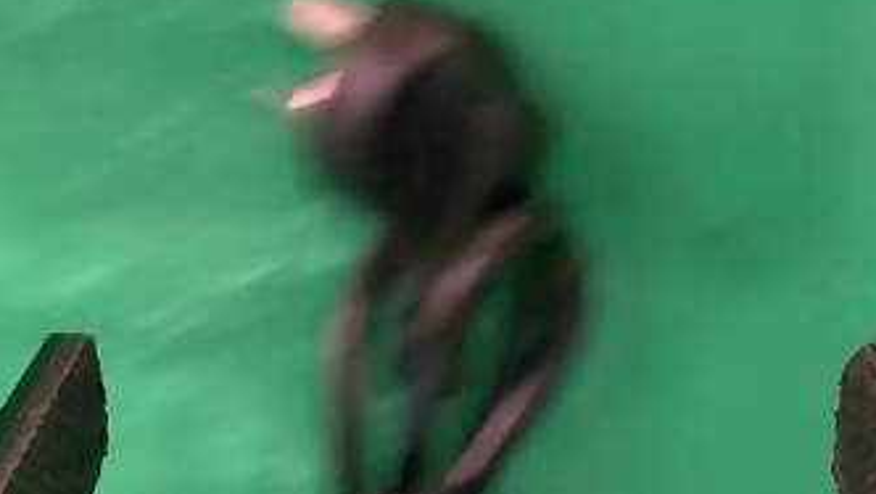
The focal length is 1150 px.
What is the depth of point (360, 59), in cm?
22.7
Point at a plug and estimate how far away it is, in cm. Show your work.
Location: (418, 117)
Edge pixels: (318, 154), (489, 40)
Size in pixels = √((489 − 318)² + (154 − 40)²) = 206 px
Physical size ≈ 4.1 cm
Depth = focal length × physical size ÷ size in pixels = 1150 × 4.1 ÷ 206 = 22.9 cm
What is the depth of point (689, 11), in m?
0.235
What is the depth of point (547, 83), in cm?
24.0
